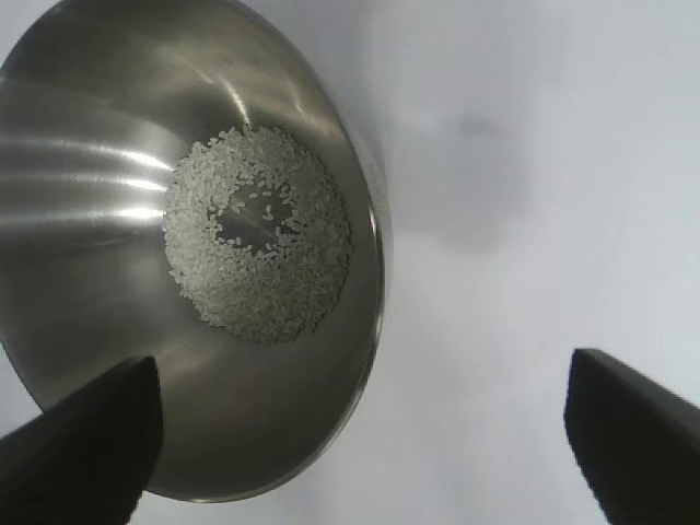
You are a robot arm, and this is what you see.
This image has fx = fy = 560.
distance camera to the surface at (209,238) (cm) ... 28.2
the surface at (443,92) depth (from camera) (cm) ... 25.0
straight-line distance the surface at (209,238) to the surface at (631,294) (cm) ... 19.5
